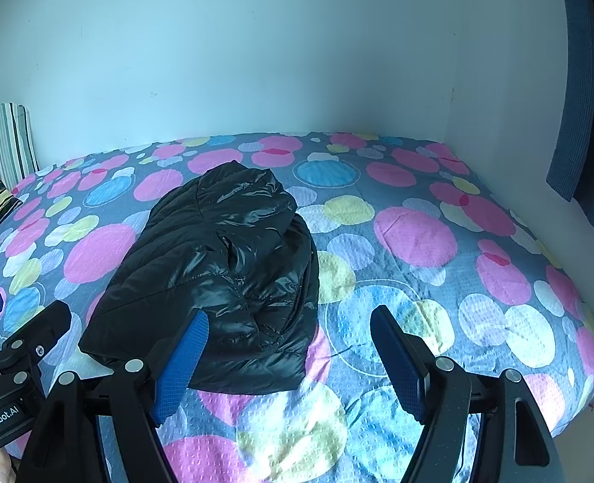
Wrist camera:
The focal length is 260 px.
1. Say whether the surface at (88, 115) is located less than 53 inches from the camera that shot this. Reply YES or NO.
YES
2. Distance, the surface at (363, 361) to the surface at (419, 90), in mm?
about 936 millimeters
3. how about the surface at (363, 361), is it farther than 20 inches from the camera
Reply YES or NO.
NO
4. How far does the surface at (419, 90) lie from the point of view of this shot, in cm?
about 77.2 centimeters
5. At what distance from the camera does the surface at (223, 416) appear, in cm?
about 19.8 centimeters
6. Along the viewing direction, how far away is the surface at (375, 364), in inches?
about 9.7 inches
